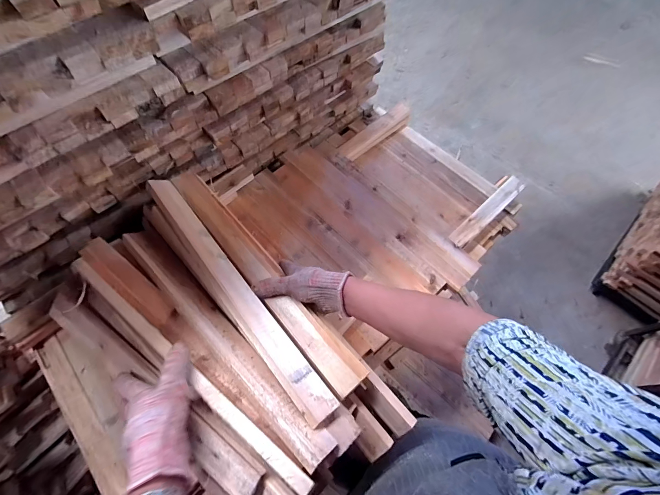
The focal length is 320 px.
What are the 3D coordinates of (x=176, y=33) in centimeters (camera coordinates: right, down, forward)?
(-23.2, -32.5, 48.3)

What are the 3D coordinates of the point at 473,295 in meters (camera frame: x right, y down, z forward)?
(0.639, 0.215, 1.419)

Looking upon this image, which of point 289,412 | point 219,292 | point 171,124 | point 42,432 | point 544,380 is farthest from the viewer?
point 42,432

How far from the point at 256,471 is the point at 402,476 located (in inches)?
7.36

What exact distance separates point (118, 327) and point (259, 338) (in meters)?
0.256

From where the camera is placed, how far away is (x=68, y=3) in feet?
1.251

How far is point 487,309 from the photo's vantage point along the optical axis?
70.70 inches

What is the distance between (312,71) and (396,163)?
1.037 ft

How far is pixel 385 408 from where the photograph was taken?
481 mm

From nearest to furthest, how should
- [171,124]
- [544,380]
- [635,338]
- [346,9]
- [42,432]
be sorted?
1. [544,380]
2. [171,124]
3. [346,9]
4. [42,432]
5. [635,338]

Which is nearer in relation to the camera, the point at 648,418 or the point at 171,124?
the point at 648,418

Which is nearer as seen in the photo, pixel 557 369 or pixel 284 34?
pixel 557 369

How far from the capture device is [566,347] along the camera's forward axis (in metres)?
1.806

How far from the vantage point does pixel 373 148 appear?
2.972 feet

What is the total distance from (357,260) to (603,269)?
1.829 meters

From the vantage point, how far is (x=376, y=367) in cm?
129.1

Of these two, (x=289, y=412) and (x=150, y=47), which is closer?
(x=289, y=412)

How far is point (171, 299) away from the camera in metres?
0.483

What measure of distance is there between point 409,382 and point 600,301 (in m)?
1.334

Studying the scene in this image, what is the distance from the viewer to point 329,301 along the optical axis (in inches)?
19.04

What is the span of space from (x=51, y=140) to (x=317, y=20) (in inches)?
19.26

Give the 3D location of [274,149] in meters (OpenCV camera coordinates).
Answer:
(-0.140, -0.247, 0.802)

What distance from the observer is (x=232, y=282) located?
47.3 centimetres
